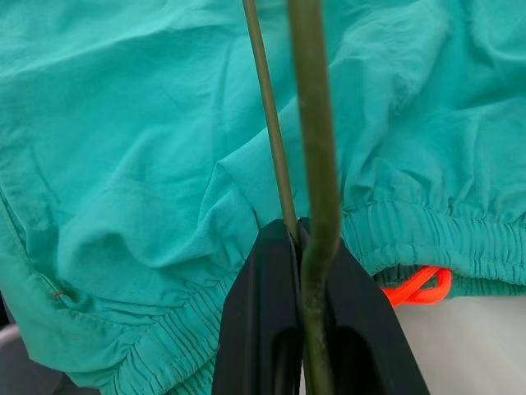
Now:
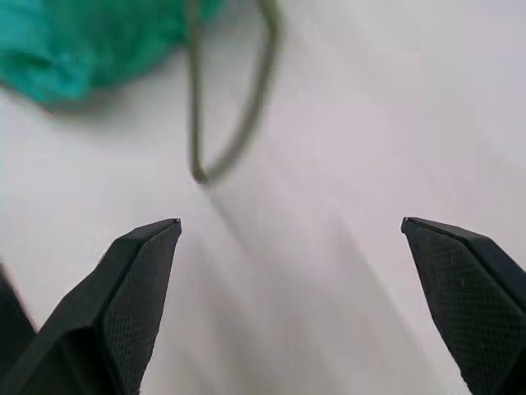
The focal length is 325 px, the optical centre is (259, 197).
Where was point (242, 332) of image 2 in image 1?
out of view
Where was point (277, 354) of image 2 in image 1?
out of view
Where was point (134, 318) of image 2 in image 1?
on the gripper
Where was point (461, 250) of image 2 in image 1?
on the gripper
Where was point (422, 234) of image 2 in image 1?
on the gripper
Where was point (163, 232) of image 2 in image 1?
on the gripper
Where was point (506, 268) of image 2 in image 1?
on the gripper
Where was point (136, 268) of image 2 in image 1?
on the gripper
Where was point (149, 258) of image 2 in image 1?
on the gripper
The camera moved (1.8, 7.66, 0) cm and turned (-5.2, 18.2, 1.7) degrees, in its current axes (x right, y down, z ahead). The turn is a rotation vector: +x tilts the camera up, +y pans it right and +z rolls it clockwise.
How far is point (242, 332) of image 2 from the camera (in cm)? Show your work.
In image 1: out of view, so can't triangulate
Depth ≈ 14.3 cm
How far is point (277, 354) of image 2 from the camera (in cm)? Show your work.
In image 1: out of view, so can't triangulate
Depth ≈ 14.6 cm
